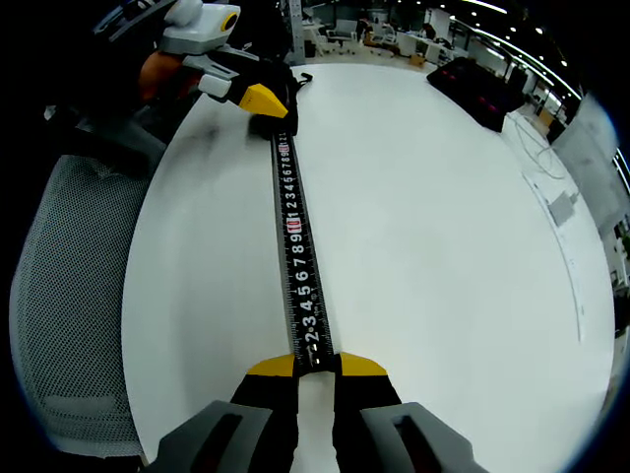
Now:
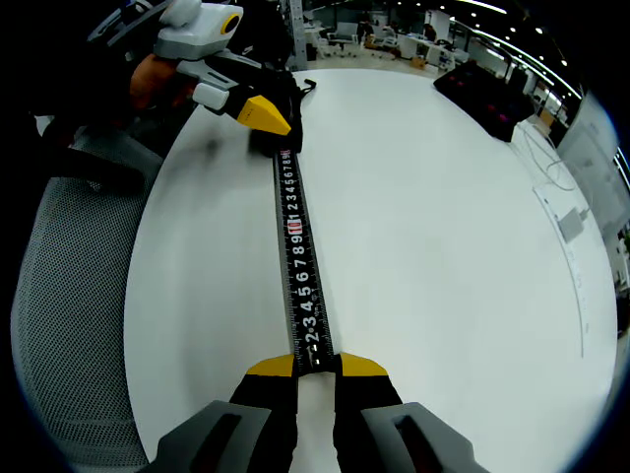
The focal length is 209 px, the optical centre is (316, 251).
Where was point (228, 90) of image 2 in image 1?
[231, 79]
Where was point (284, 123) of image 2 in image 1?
[282, 107]
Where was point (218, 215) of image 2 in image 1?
[218, 194]
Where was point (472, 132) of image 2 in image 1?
[464, 124]
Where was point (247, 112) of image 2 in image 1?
[248, 98]
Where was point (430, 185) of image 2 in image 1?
[420, 169]
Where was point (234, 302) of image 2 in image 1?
[231, 271]
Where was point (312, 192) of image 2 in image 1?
[307, 173]
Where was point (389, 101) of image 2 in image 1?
[384, 94]
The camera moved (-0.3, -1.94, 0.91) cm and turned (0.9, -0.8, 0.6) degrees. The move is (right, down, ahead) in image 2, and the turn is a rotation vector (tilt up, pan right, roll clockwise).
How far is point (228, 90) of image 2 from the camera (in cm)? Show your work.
In image 1: (231, 79)
Lens distortion: too large to triangulate
Depth by eye ≈ 13.5 cm
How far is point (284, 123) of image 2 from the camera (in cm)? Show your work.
In image 1: (282, 107)
Lens distortion: too large to triangulate
Depth by eye ≈ 16.9 cm
